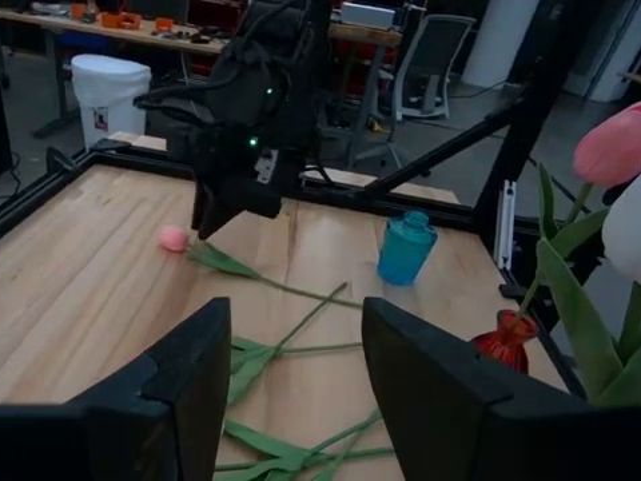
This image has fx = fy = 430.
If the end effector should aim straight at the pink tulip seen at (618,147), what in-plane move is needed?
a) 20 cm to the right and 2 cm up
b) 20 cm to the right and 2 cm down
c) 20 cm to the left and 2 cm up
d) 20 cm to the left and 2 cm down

a

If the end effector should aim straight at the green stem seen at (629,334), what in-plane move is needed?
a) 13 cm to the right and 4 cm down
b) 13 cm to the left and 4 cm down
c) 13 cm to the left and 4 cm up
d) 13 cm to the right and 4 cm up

a

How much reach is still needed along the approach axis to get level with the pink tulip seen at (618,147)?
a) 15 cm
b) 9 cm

a

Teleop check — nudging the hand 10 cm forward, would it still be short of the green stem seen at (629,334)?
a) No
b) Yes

a

